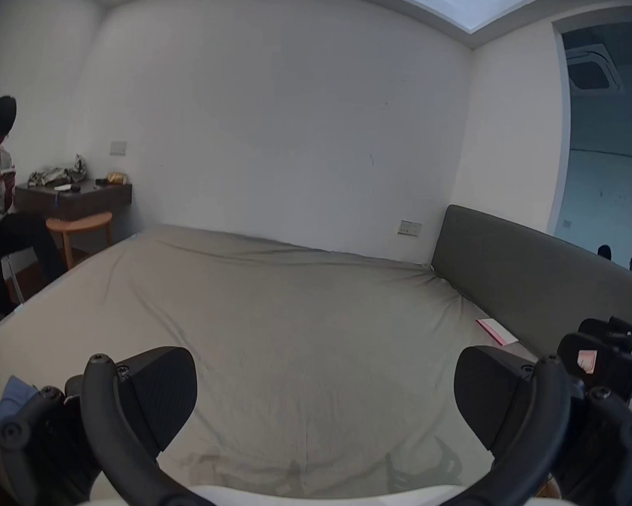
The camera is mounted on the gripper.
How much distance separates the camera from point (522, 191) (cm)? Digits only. 86.3
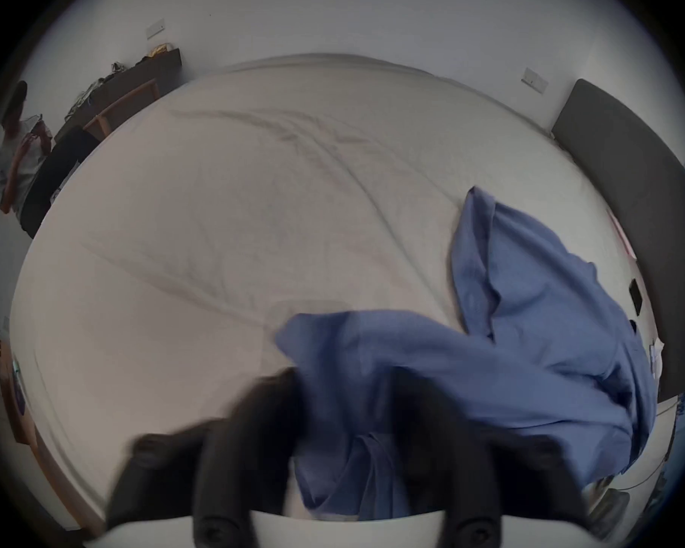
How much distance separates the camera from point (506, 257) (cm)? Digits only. 16.9
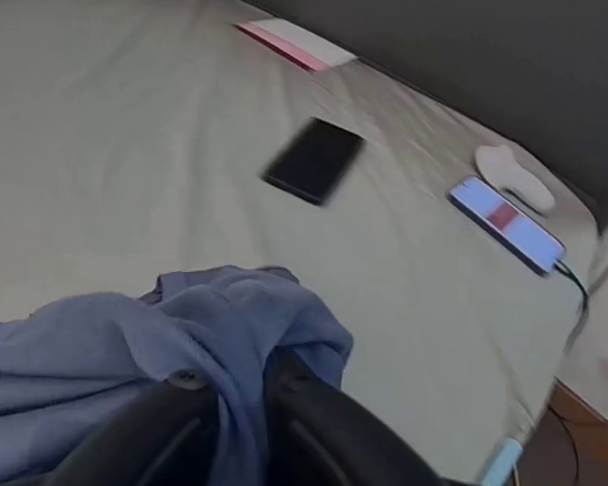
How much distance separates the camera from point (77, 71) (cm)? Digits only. 52.2
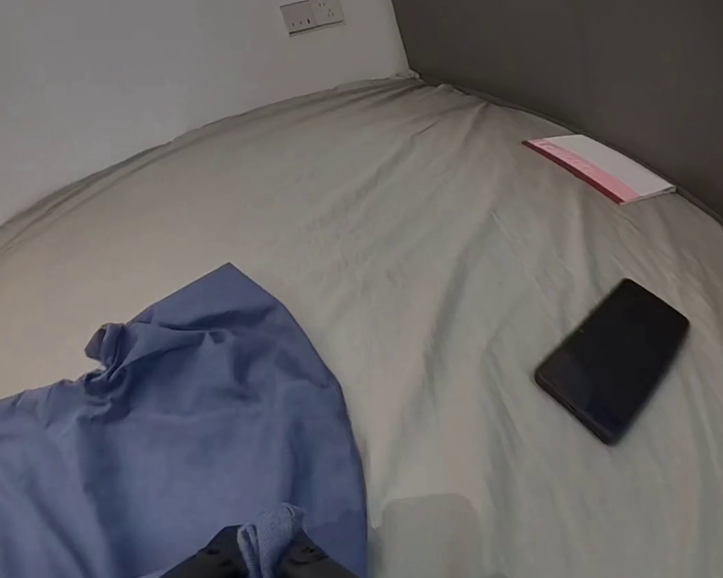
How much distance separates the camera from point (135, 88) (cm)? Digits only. 93.7
